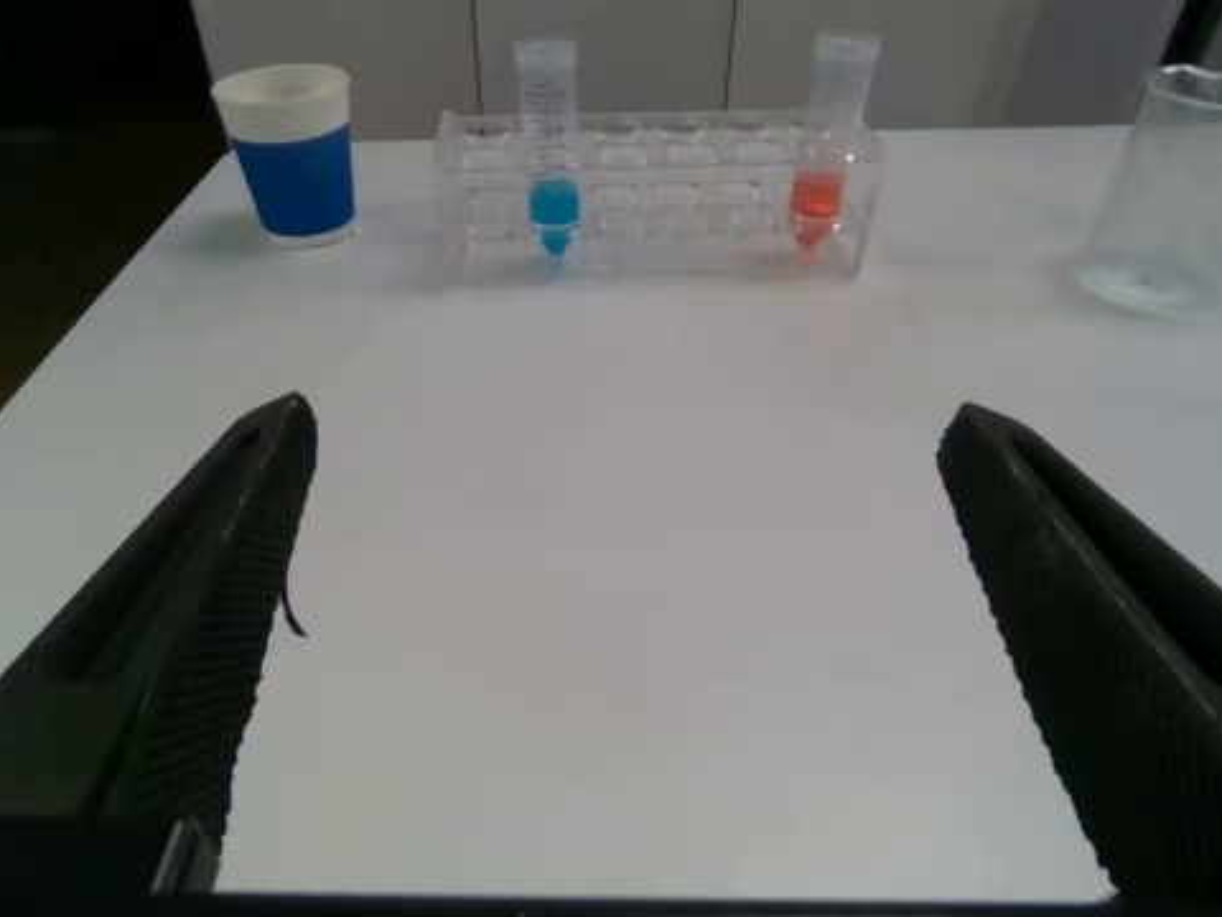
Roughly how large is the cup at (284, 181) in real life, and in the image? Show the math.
Physical size ≈ 10.6 cm
Edges: (279, 67), (288, 245)
Apparent size = √((288 - 279)² + (245 - 67)²) = 178 px
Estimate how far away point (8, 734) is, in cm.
7.0
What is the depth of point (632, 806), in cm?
23.6
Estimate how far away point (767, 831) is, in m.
0.229
